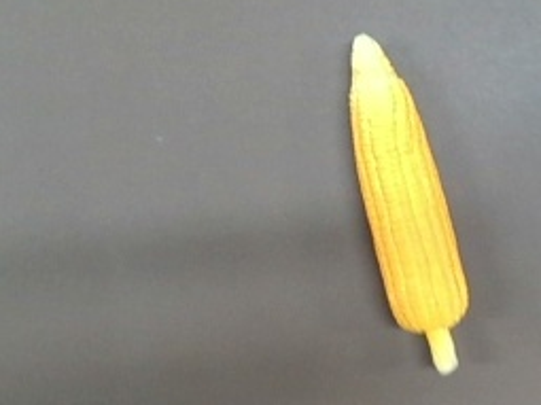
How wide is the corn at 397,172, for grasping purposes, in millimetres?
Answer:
I'd put it at 46 mm.
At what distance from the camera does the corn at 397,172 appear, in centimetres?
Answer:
About 47.8 cm.
